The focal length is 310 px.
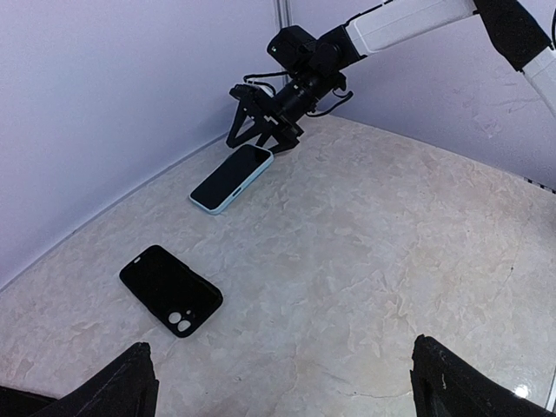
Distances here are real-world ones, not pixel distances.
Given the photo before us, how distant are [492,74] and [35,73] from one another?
81.2 centimetres

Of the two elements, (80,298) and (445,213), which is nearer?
(80,298)

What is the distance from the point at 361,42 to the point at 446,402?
0.41m

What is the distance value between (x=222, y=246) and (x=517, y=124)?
60.3 cm

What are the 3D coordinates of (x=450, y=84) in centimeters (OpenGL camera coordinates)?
(35.7, 25.9, -53.5)

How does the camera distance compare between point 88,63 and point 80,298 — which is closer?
point 80,298

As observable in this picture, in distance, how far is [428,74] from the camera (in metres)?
0.55

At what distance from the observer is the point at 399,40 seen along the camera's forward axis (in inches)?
13.21

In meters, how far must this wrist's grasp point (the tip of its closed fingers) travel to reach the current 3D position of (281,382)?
0.21

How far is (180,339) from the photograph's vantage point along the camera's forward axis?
31.3 cm

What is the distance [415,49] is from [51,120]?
27.78 inches

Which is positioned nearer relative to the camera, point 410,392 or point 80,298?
point 410,392

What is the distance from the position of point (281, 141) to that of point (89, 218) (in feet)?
1.30

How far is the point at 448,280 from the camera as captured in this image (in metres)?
0.33

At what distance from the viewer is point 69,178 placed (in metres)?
0.46

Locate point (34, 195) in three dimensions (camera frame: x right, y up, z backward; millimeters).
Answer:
(-427, 25, -416)

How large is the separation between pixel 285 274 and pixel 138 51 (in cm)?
46.7

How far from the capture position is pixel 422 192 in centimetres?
45.8

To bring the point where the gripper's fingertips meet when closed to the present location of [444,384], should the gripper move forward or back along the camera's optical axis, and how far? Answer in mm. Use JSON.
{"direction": "back", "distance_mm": 23}

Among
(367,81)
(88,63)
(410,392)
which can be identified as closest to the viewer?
(410,392)

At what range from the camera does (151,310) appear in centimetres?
33.7

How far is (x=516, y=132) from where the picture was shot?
0.48m

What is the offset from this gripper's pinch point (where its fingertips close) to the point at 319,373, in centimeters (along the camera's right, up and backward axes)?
(3.8, -11.1, -17.6)

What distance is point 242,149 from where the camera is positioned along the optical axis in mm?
542

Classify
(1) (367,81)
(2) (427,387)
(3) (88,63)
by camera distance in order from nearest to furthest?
(2) (427,387), (3) (88,63), (1) (367,81)

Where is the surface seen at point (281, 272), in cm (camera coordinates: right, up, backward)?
(0.2, -7.8, -37.4)

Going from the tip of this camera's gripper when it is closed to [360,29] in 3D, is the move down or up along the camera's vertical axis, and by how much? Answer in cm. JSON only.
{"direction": "up", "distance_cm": 28.9}
